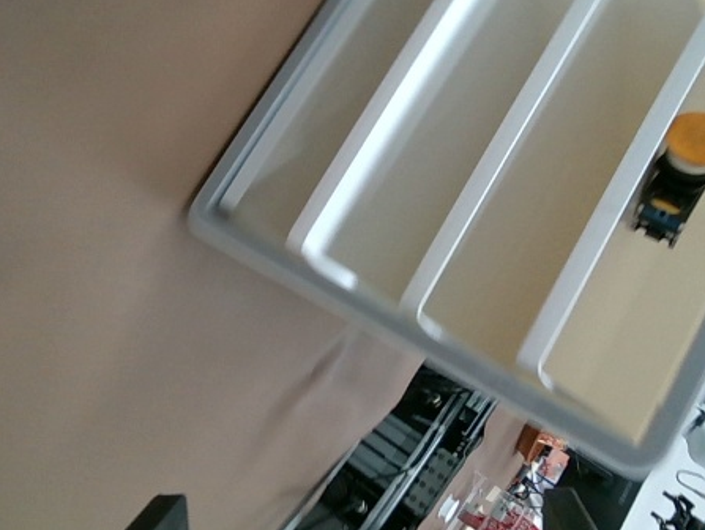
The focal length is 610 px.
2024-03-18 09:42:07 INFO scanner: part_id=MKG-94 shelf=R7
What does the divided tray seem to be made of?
It seems to be made of plastic.
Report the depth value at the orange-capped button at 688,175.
327 mm or so.
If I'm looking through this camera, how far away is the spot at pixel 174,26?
It's 324 mm away.
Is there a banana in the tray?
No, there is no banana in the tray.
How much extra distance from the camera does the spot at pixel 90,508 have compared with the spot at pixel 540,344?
139 mm behind.
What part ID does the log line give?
MKG-94
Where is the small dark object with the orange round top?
It is in one of the compartments of the divided tray.
